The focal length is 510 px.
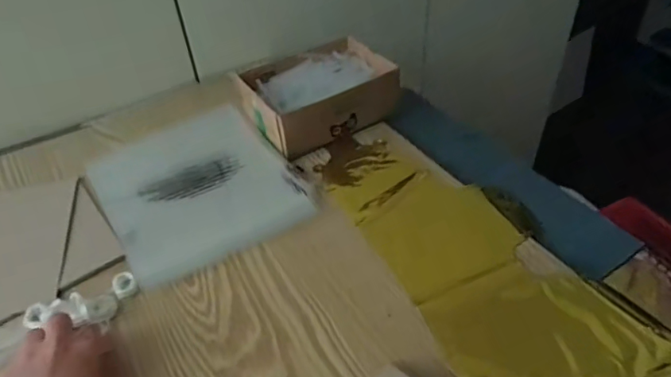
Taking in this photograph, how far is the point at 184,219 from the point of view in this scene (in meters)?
0.585

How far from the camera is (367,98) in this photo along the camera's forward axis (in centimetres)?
68.9

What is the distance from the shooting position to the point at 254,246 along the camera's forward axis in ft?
1.832

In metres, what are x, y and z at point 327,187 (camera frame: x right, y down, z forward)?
(-0.010, -0.001, 0.604)

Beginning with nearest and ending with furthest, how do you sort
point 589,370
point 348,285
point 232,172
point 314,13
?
1. point 589,370
2. point 348,285
3. point 232,172
4. point 314,13

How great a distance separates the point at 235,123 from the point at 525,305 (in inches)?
16.55

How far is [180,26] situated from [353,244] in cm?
43.9

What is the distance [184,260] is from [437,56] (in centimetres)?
67.8

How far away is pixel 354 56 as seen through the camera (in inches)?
28.31

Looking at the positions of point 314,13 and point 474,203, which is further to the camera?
point 314,13

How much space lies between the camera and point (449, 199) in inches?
20.09

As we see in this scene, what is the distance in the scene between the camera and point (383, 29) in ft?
3.256

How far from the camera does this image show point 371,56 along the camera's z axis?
712 millimetres

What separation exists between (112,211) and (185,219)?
0.283 feet

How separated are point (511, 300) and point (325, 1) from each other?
2.212 feet

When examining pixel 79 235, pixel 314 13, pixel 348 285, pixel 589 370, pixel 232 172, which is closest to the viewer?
pixel 589 370

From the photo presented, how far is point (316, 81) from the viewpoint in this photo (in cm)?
69.9

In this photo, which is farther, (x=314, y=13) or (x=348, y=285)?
(x=314, y=13)

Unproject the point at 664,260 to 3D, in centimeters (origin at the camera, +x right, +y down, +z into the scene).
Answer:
(59.9, 13.1, 93.7)

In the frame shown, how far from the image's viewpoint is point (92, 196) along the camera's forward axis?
0.609 metres

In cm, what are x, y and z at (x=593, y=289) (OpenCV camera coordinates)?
(25.0, 9.8, 49.9)

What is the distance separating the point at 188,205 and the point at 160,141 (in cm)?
12.6

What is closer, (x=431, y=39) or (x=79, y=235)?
(x=79, y=235)
